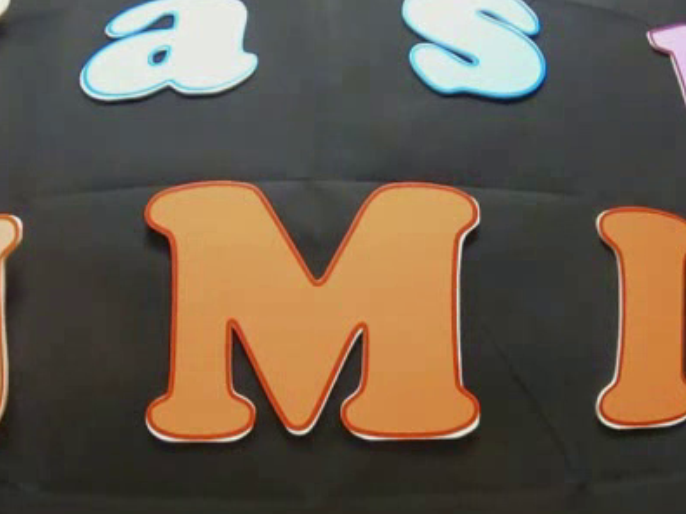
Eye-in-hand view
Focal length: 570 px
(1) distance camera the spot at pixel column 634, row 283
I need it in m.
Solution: About 0.647 metres.
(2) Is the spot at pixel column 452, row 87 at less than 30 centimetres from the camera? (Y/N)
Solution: N.
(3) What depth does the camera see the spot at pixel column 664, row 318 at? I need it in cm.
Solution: About 64.0 centimetres.
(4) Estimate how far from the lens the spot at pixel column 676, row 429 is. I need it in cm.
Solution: About 61.3 centimetres.
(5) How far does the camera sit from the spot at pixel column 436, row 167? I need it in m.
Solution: About 0.663 metres.
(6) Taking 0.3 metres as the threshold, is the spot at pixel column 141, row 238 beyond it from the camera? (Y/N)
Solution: Y.
